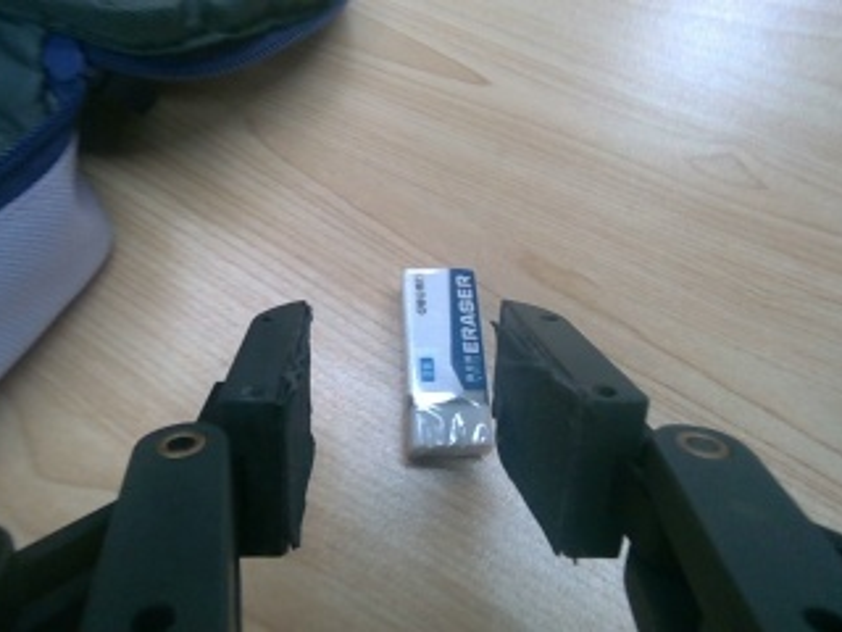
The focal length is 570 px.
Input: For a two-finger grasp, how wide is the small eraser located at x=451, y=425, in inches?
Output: approximately 0.6in
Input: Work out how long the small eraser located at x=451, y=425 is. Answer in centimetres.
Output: approximately 4.3cm
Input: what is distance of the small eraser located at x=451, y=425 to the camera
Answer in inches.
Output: approximately 4.8in
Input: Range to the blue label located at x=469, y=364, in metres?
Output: approximately 0.127m
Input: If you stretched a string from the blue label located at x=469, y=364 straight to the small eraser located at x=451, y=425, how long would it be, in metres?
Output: approximately 0.014m
